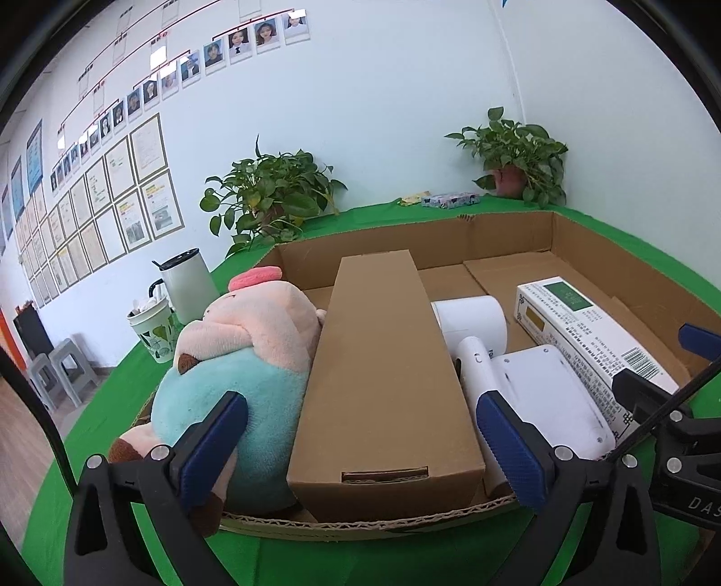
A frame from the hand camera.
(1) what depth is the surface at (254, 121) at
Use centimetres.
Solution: around 81.5 centimetres
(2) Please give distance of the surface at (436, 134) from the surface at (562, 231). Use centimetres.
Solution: around 78.8 centimetres
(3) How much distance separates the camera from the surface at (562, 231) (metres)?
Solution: around 0.326 metres
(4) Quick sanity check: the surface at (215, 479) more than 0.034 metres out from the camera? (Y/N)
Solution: Y
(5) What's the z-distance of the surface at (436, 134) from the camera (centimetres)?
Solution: around 87.7 centimetres
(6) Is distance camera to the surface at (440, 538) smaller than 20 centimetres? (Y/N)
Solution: Y
